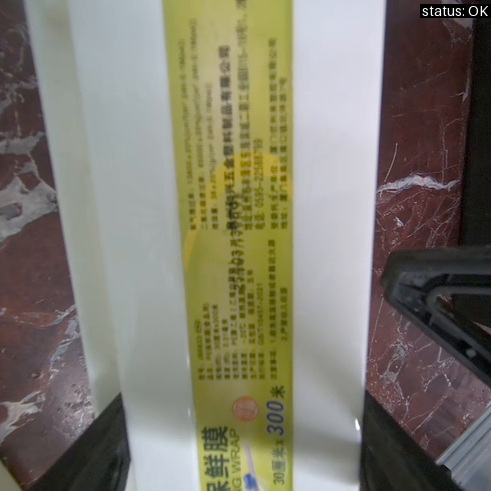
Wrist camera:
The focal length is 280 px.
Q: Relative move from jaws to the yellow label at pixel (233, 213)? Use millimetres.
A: left by 2 mm / up by 63 mm / forward by 4 mm
